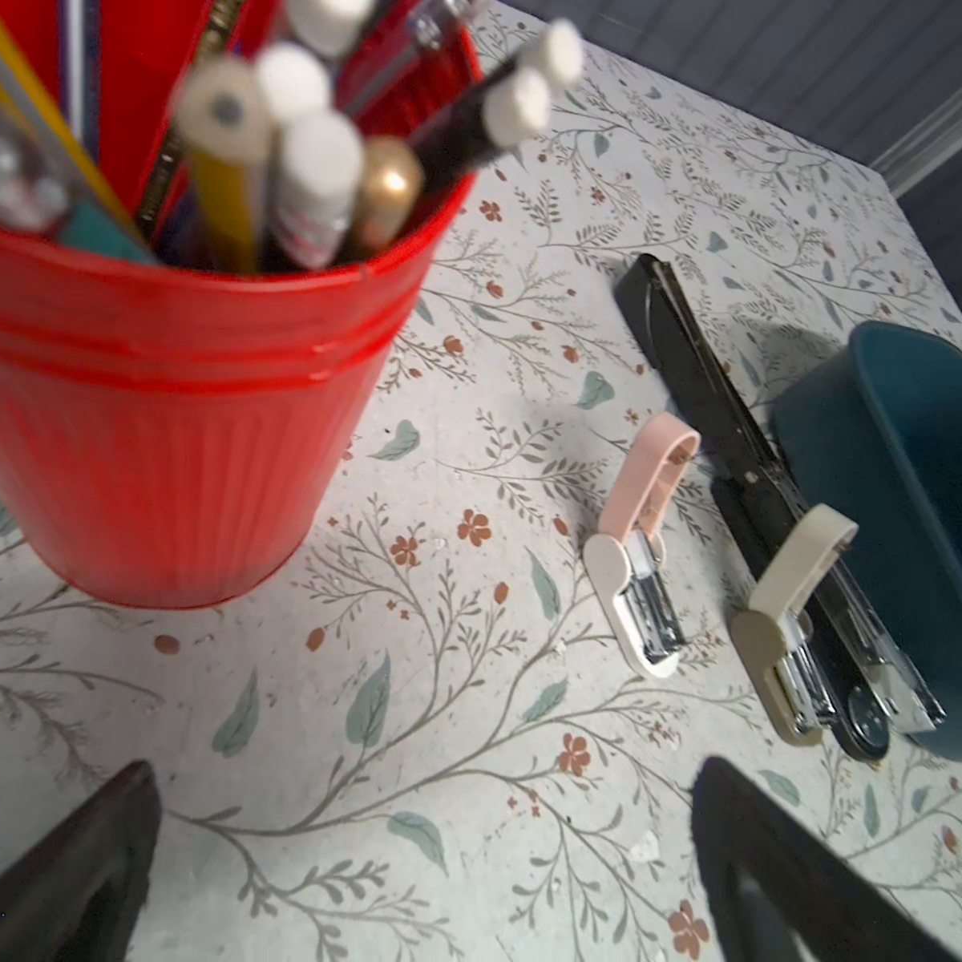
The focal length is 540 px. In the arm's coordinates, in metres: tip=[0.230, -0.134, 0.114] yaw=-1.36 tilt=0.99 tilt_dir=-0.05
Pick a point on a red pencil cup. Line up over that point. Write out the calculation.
Red pencil cup: at (147, 402)
Spot straight below the gripper: (304, 788)
Offset right in the picture: about -0.051 m
Offset up in the picture: about 0.045 m
Picture right, in the arm's axes = (cos(yaw), sin(yaw)) = (cos(-1.36), sin(-1.36)) = (0.209, -0.978)
Picture up, in the arm's axes = (-sin(yaw), cos(yaw)) = (0.978, 0.209)
Move = offset right * picture right + offset up * picture up = -0.051 * (0.209, -0.978) + 0.045 * (0.978, 0.209) = (0.033, 0.059) m
New position = tip + move = (0.230, -0.134) + (0.033, 0.059) = (0.263, -0.075) m
Distance to move = sqrt(0.033^2 + 0.059^2) = 0.068 m
Lined up already (within 0.02 m)? 0.068 >= 0.02, so no
